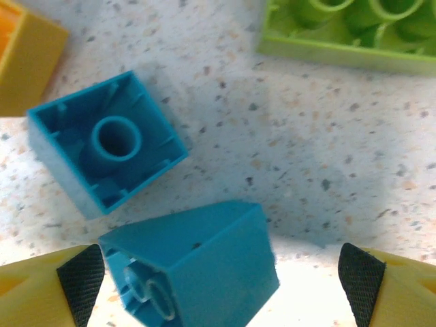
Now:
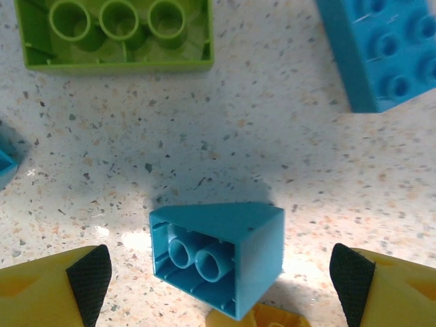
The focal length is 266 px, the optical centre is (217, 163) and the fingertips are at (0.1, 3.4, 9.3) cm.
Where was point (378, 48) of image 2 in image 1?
out of view
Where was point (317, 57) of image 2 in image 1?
out of view
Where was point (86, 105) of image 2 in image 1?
[274, 95]
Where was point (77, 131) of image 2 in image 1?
[254, 125]
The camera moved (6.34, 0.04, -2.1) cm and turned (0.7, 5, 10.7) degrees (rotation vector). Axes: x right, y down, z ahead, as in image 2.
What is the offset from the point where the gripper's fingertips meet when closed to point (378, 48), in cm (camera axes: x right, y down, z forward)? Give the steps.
Same point in image 1: out of view, so can't triangulate
Depth ~ 10.1 cm
Right of the camera = (x - centre x) * depth / focal length = (378 - 217) * 10.1 / 266 = 6.1 cm
Down from the camera = (y - centre y) * depth / focal length = (48 - 163) * 10.1 / 266 = -4.4 cm
Offset = (right, down, depth) - fingertips = (6.1, -4.4, 10.1) - (0.1, 3.4, 9.3) = (6.0, -7.8, 0.8) cm
Would closing now pinch that exact spot? no
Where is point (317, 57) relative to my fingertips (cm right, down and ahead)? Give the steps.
Same point in image 1: out of view, so can't triangulate
Depth ~ 11.8 cm
Right of the camera = (x - centre x) * depth / focal length = (317 - 217) * 11.8 / 266 = 4.4 cm
Down from the camera = (y - centre y) * depth / focal length = (57 - 163) * 11.8 / 266 = -4.7 cm
Offset = (right, down, depth) - fingertips = (4.4, -4.7, 11.8) - (0.1, 3.4, 9.3) = (4.3, -8.1, 2.5) cm
Would closing now pinch that exact spot? no
